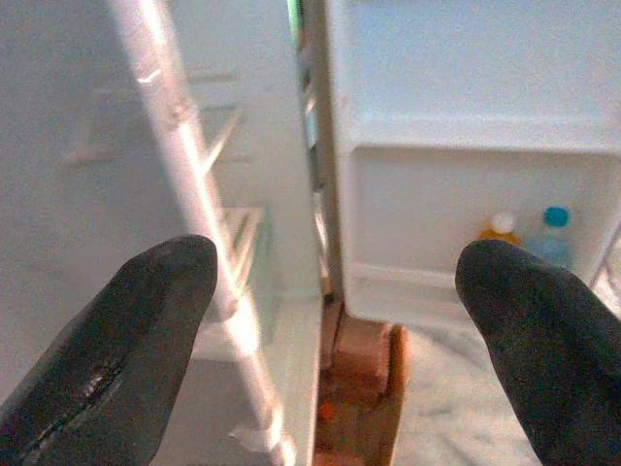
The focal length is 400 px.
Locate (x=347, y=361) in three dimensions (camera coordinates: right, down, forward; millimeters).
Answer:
(65, 245, 755)

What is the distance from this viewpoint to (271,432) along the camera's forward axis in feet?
0.990

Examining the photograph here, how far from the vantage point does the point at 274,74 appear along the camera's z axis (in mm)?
494

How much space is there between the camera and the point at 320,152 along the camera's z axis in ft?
1.801

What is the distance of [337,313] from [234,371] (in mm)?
528

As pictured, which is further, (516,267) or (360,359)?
(360,359)

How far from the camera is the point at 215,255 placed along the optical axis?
0.107m

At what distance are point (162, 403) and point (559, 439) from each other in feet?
0.231

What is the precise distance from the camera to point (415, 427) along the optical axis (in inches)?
32.98

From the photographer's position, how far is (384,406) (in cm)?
81.6

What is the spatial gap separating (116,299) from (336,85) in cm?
46.0

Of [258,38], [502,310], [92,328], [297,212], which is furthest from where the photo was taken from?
[297,212]

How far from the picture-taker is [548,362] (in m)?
0.069

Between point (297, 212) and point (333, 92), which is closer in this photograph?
point (333, 92)

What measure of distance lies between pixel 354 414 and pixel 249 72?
70.3 centimetres

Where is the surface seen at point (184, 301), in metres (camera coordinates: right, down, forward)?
(-0.026, 0.014, 0.080)

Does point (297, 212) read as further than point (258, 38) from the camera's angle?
Yes

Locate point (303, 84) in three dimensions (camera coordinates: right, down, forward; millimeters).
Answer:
(-14, -188, 500)

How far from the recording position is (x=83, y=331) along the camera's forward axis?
0.203ft

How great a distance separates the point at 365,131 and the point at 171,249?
47.0 cm

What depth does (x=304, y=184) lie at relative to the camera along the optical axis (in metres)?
0.576

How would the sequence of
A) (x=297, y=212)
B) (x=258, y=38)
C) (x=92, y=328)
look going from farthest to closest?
1. (x=297, y=212)
2. (x=258, y=38)
3. (x=92, y=328)
